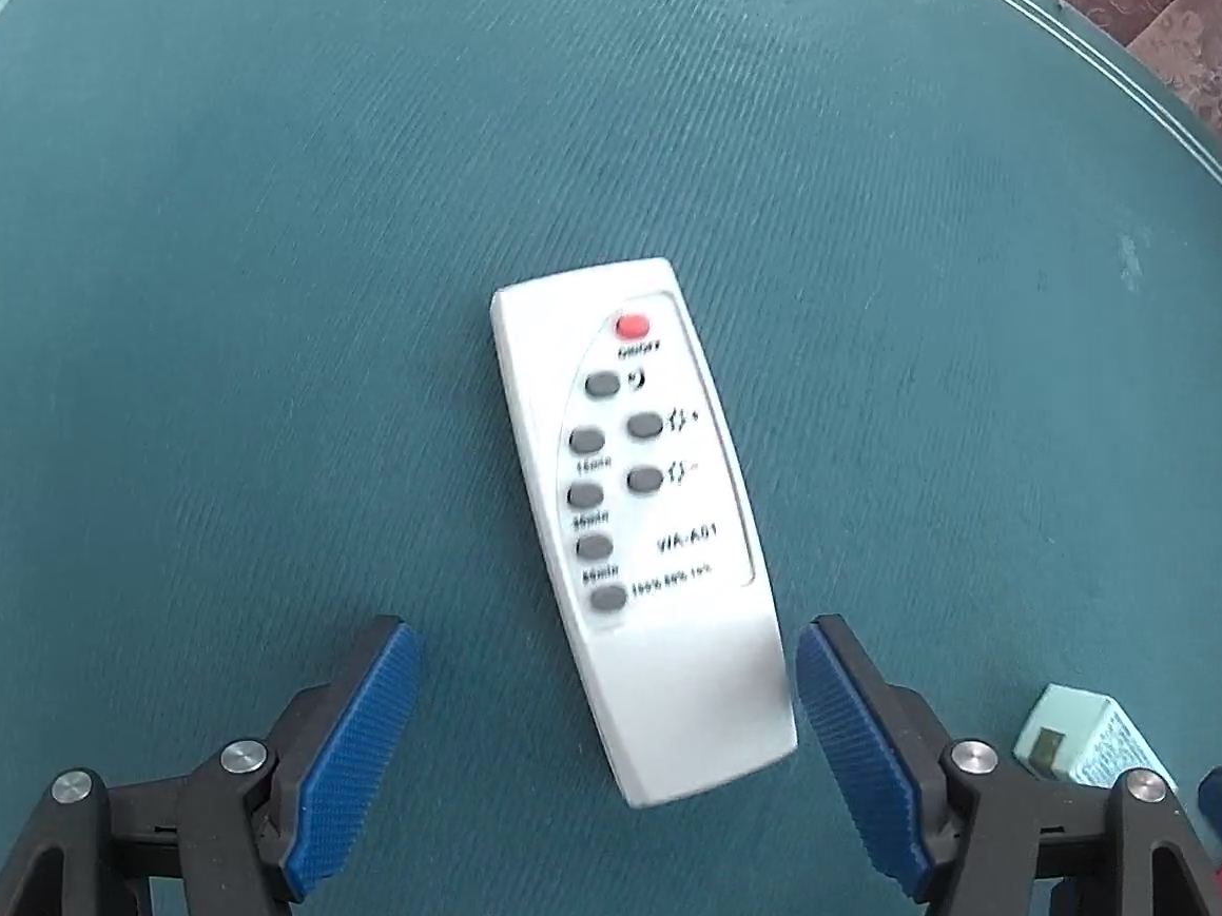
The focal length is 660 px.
Estimate depth: the teal cloth at x=141, y=402. Roughly is fine.
The distance from the camera to the teal cloth at x=141, y=402 is 130 millimetres.

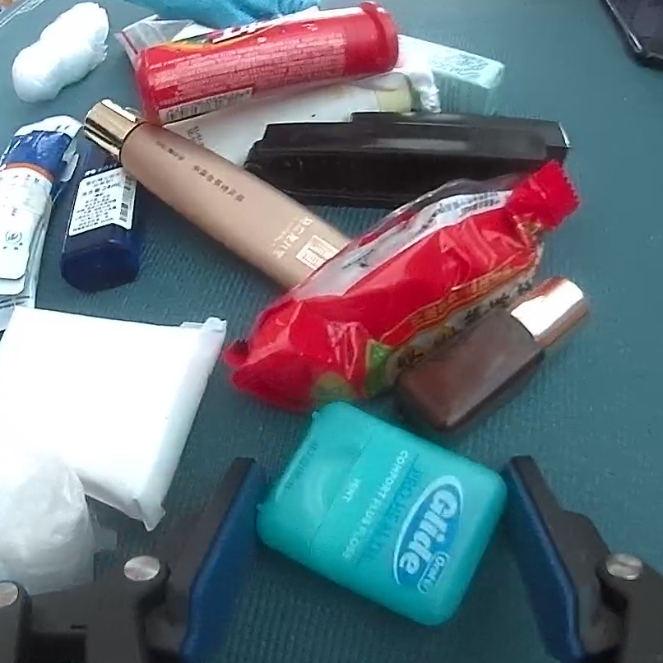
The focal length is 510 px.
Estimate depth: the red snack packet at x=452, y=255. Roughly is fine.
The distance from the camera to the red snack packet at x=452, y=255 is 129 millimetres.

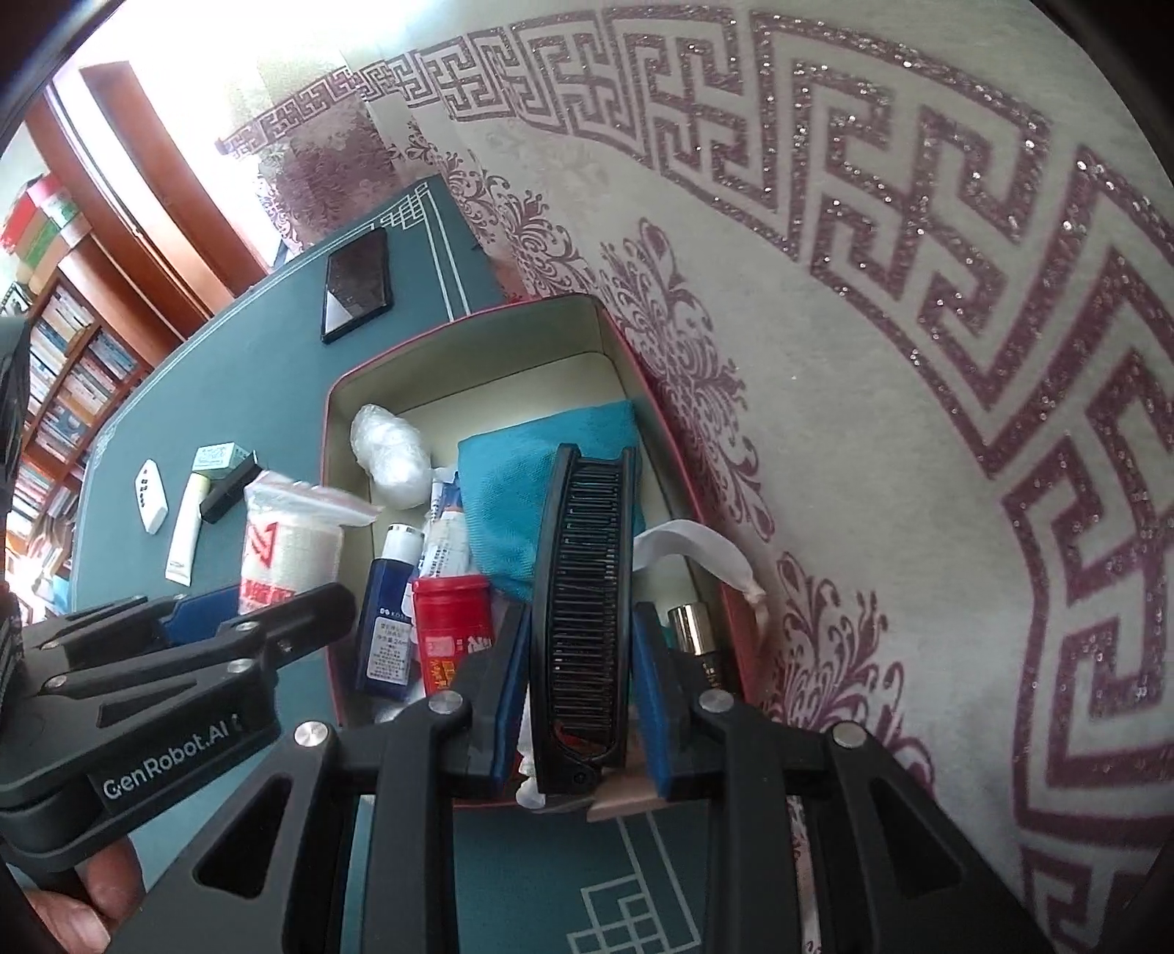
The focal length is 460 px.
Estimate depth: the black folding comb at x=580, y=650. Roughly is fine.
The distance from the camera to the black folding comb at x=580, y=650 is 110 millimetres.

